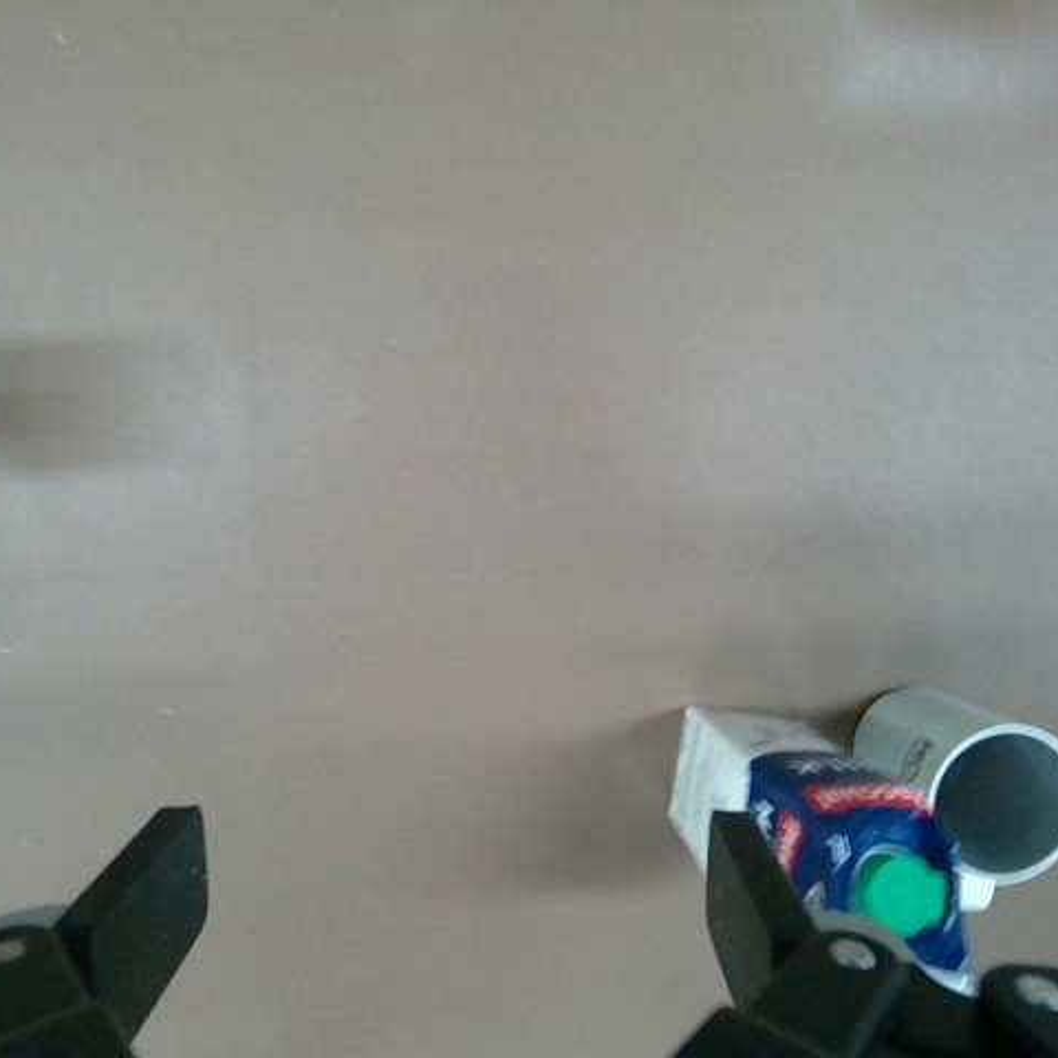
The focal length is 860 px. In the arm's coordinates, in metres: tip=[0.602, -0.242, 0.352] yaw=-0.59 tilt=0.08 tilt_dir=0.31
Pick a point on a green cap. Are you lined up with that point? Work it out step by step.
Green cap: pixel (902, 891)
Spot straight below the gripper: (466, 625)
Error right in the image ≈ 0.169 m
Error up in the image ≈ -0.083 m
Image right, in the arm's axes = (cos(yaw), sin(yaw)) = (cos(-0.59), sin(-0.59)) = (0.831, -0.556)
Image up, in the arm's axes = (-sin(yaw), cos(yaw)) = (0.556, 0.831)
Move = error right × image right + error up × image up = 0.169 × (0.831, -0.556) + (-0.083) × (0.556, 0.831) = (0.094, -0.163) m
Target = tip + move = (0.602, -0.242) + (0.094, -0.163) = (0.696, -0.405) m
Distance to move = √(0.094² + (-0.163)²) = 0.188 m
Lined up (within 0.02 m)? 0.188 ≥ 0.02, so no
